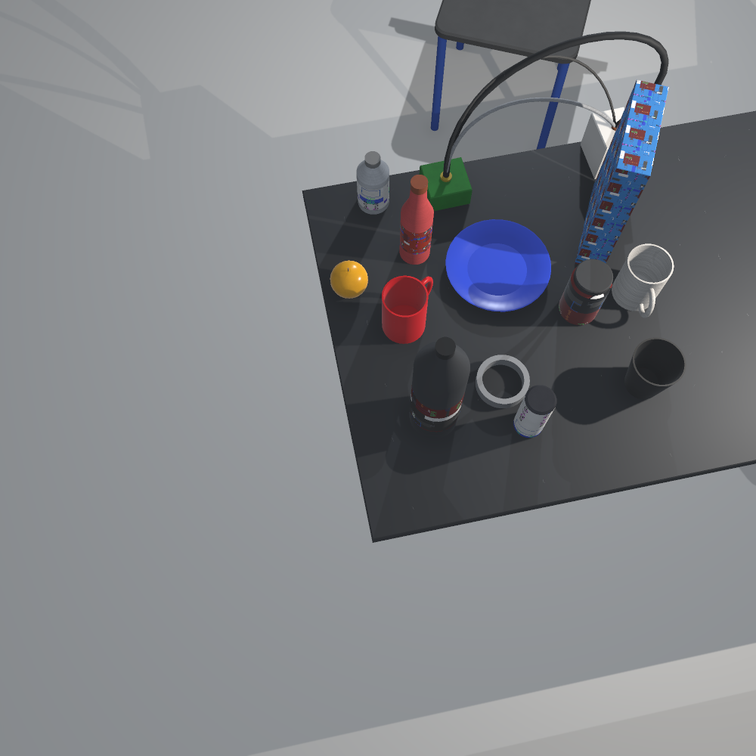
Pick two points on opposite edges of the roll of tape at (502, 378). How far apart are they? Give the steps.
True size: about 10.1 cm
Edge pixels: (490, 404), (513, 357)
Size in the image = sqrt((513 - 490)^2 + (404 - 357)^2) = 52 px
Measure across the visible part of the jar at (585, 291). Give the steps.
True size: about 7.0 cm
Edge pixels: (568, 283), (604, 301)
Size in the image = sqrt((604 - 568)^2 + (301 - 283)^2) = 40 px
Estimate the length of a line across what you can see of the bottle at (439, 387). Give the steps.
True size: about 8.2 cm
Edge pixels: (412, 385), (464, 390)
Size in the image = sqrt((464 - 412)^2 + (390 - 385)^2) = 52 px
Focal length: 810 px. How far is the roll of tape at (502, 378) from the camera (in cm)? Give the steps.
Depth = focal length * true size / size in the image = 810 * 10.1 / 52 = 157.3 cm
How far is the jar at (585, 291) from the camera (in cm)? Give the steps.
Depth = focal length * true size / size in the image = 810 * 7.0 / 40 = 141.8 cm
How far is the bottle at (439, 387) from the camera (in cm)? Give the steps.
Depth = focal length * true size / size in the image = 810 * 8.2 / 52 = 127.7 cm
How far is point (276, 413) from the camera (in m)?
2.466
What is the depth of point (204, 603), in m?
2.260
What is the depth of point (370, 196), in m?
1.567
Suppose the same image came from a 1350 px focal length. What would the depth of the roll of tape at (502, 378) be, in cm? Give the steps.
Depth = focal length * true size / size in the image = 1350 * 10.1 / 52 = 262.2 cm
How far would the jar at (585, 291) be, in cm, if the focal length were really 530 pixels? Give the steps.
Depth = focal length * true size / size in the image = 530 * 7.0 / 40 = 92.8 cm
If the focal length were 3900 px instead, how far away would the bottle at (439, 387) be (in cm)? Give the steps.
Depth = focal length * true size / size in the image = 3900 * 8.2 / 52 = 615.0 cm
